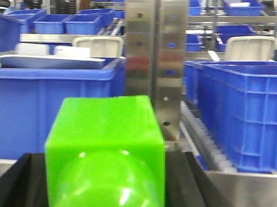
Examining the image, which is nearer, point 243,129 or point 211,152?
point 243,129

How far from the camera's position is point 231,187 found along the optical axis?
54.2cm

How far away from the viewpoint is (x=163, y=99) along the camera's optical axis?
0.58 m

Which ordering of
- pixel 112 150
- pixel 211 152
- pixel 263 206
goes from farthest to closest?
pixel 211 152 > pixel 263 206 > pixel 112 150

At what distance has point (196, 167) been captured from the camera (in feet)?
0.34

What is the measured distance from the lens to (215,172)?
21.34 inches

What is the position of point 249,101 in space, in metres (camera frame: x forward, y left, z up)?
(0.521, -0.166, 0.003)

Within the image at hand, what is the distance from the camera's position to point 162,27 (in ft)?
1.83

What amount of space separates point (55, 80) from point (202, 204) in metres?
0.43

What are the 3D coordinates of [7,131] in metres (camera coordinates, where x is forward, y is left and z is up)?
(0.511, 0.210, -0.046)

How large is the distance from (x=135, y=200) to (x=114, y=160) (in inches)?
0.45

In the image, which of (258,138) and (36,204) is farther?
(258,138)

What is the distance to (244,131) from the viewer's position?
56.2 cm

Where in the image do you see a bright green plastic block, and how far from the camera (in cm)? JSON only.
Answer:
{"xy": [105, 158], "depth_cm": 8.4}

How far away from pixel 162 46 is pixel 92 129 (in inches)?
19.28

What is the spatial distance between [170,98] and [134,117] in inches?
19.03

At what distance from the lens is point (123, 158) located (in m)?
0.09

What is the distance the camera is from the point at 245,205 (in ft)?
1.78
